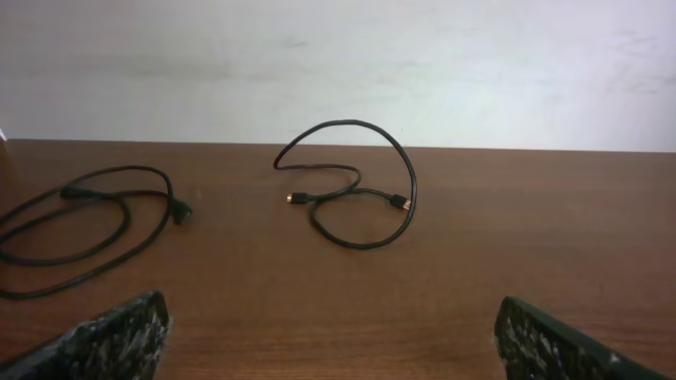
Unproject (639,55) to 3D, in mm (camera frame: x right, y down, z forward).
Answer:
(497, -223, 560)

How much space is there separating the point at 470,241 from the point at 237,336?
0.889 feet

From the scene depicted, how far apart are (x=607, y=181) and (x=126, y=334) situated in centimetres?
66.7

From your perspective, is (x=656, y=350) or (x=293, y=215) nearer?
(x=656, y=350)

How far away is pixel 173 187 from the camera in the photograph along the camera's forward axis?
18.79 inches

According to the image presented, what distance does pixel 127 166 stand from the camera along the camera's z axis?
527mm

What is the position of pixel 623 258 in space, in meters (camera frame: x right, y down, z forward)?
(0.321, 0.076, 0.381)

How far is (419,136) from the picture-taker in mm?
621

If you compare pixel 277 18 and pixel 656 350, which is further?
pixel 277 18

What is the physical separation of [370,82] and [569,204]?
1.146 feet

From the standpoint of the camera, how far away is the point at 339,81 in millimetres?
570

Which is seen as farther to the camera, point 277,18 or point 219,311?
point 277,18

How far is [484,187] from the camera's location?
509mm

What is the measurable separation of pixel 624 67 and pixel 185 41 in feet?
2.366

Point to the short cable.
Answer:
(354,190)

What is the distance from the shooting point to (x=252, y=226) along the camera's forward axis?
1.335 ft

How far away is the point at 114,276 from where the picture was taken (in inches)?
12.99

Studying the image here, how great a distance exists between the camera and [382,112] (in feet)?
1.960
